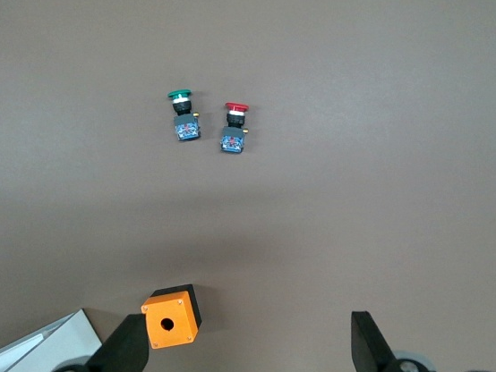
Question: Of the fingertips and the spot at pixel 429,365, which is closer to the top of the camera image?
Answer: The fingertips are nearer the top of the camera image than the spot at pixel 429,365.

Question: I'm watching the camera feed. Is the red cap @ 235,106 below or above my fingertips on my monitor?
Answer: The red cap @ 235,106 appears above the fingertips in the photo.

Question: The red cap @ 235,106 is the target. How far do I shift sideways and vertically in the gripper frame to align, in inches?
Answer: It's 1.7 in to the left and 5.9 in up in the gripper's frame.

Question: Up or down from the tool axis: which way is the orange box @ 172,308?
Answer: Move down.

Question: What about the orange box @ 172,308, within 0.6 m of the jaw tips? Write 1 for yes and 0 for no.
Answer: 1

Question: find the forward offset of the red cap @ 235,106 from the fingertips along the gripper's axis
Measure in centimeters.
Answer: I'd say 40.4 cm.

